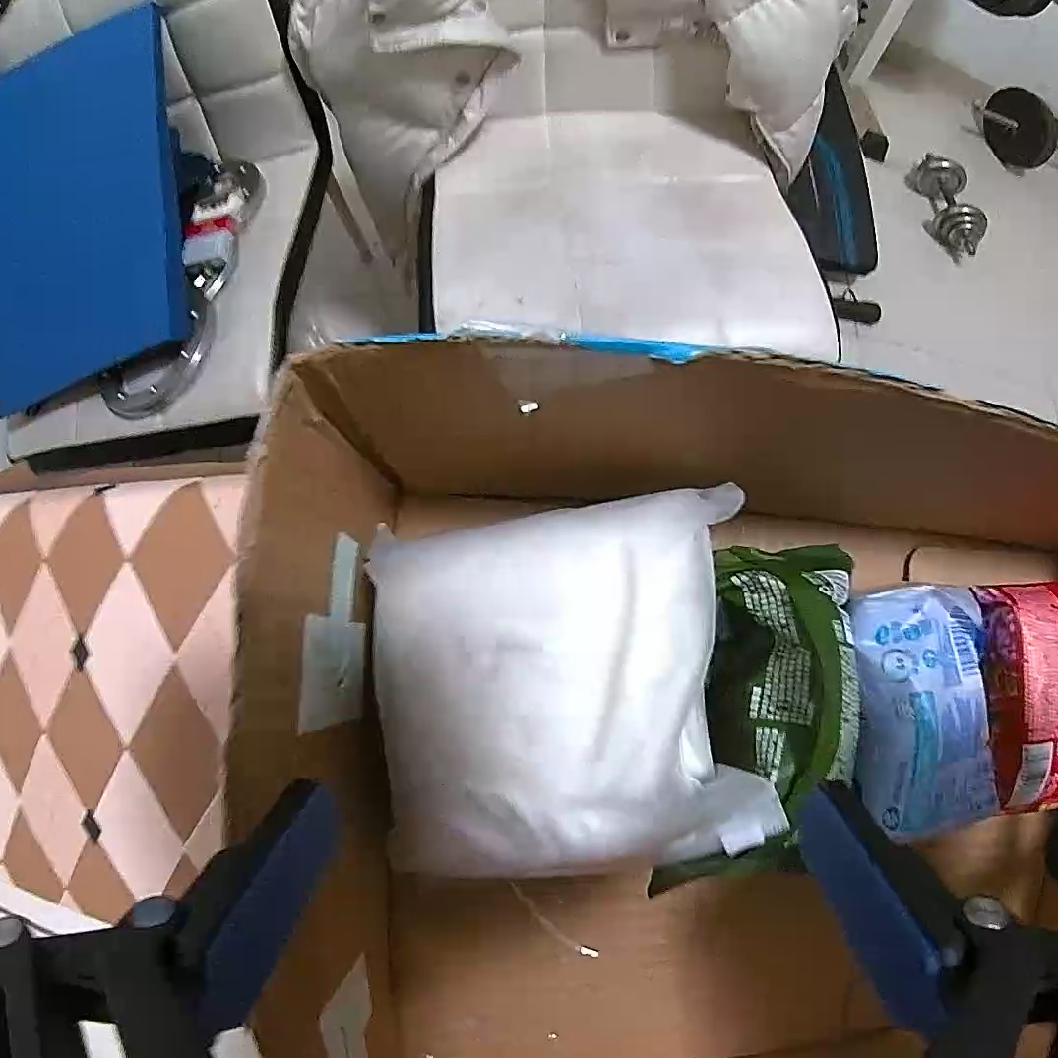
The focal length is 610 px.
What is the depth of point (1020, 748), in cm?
18.3
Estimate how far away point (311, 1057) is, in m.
0.120
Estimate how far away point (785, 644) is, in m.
0.168
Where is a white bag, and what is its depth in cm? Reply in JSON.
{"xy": [539, 651], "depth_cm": 14.0}
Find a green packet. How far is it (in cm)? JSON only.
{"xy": [780, 678], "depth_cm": 16.9}
